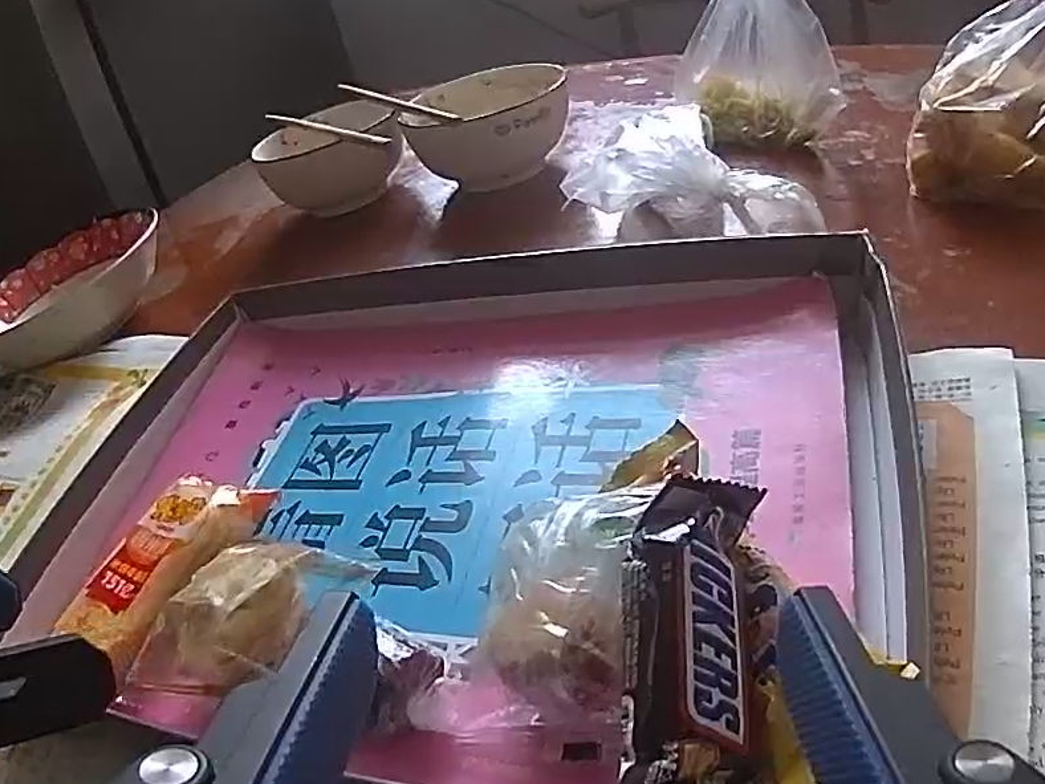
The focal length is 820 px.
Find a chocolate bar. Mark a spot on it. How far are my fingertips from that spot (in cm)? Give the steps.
Where the fingertips would meet: at (589, 618), depth ≈ 12.9 cm
Chocolate bar: at (691, 714), depth ≈ 15.9 cm
Forward = object depth - fingertip depth = 15.9 - 12.9 = 3.0 cm
Right of the fingertips ≈ 2.2 cm
Down from the fingertips ≈ 3.0 cm
Total distance = sqrt(forward^2 + right^2 + down^2) = sqrt(3.0^2 + 2.2^2 + 3.0^2) = 4.8 cm
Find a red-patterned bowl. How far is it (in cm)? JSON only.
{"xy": [57, 307], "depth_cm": 43.0}
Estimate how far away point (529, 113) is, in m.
0.473
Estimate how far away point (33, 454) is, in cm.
37.9
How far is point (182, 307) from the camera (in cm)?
49.4
